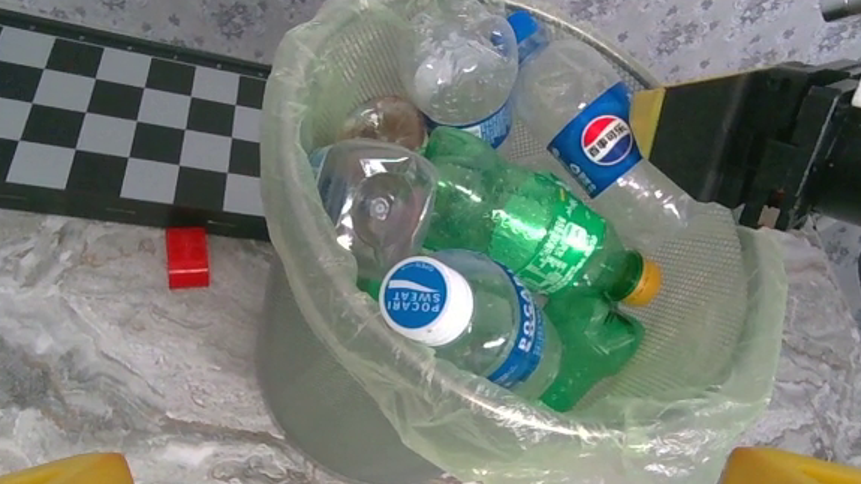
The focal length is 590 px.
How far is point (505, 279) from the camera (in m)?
0.251
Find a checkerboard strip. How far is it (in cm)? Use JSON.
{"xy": [81, 99], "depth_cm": 49.6}
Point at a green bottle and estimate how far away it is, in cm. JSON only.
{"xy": [529, 224], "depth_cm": 30.2}
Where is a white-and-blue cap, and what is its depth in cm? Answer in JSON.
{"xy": [446, 312], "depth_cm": 21.1}
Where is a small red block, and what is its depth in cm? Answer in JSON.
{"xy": [187, 258], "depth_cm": 48.6}
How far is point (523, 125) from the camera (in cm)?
34.5
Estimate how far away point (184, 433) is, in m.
0.437
